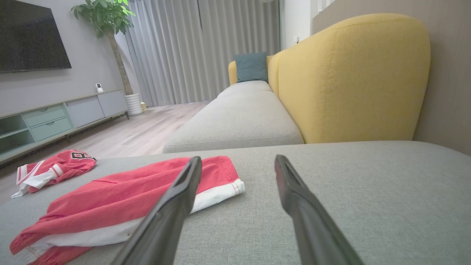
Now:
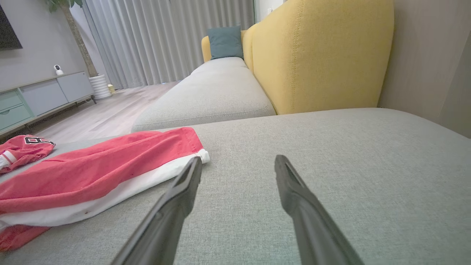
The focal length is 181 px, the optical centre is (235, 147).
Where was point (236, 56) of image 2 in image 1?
[260, 79]
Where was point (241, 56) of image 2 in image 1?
[266, 80]
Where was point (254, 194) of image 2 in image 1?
[292, 232]
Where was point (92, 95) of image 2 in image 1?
[126, 112]
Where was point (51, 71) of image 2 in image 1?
[93, 89]
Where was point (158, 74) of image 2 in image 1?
[186, 94]
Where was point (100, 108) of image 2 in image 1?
[132, 124]
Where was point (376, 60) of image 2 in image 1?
[412, 92]
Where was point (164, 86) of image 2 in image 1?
[191, 106]
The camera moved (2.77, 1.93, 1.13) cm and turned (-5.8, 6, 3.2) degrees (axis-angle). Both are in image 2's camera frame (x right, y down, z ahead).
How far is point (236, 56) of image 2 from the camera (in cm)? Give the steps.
Same point in image 1: (260, 79)
Lens distortion: small
Without the rotation = (260, 79) rotated by (5.8, -6, -3.2) degrees = (237, 57)
Disparity in x = 237 - 236 = 1 px, too small to triangulate
Depth by eye ≈ 255.6 cm
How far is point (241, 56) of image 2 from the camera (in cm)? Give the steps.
Same point in image 1: (266, 80)
Lens distortion: small
Without the rotation = (266, 80) rotated by (5.8, -6, -3.2) degrees = (243, 58)
Disparity in x = 243 - 241 = 2 px, too small to triangulate
Depth by eye ≈ 256.7 cm
